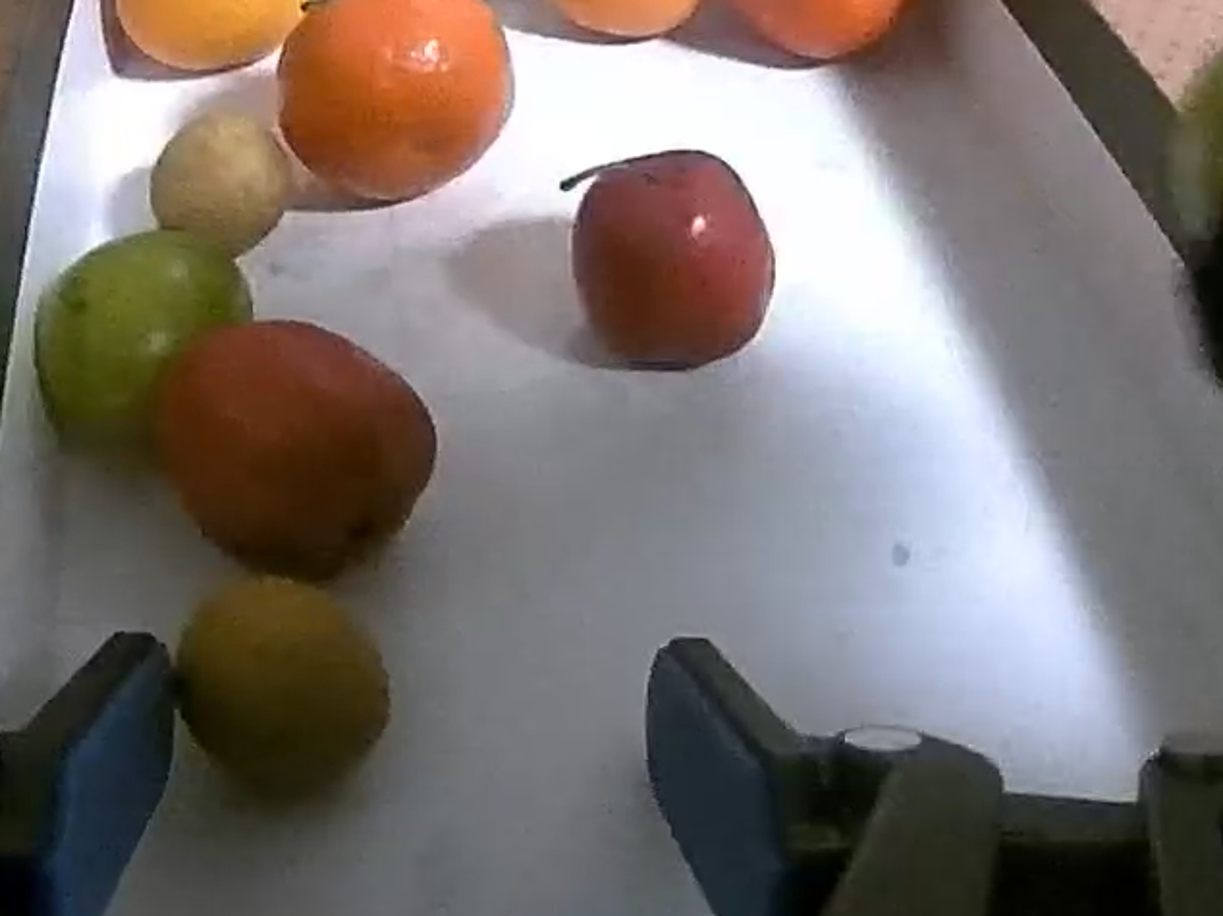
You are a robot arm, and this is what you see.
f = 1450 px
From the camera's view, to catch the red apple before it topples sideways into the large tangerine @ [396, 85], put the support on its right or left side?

left

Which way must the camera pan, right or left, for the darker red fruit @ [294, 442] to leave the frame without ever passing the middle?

right

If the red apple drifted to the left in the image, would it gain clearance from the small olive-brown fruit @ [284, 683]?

no

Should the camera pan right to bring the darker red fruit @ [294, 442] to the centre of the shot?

no

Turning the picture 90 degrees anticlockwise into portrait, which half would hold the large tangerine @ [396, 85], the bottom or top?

bottom

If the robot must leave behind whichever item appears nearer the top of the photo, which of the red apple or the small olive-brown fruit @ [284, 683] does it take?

the small olive-brown fruit

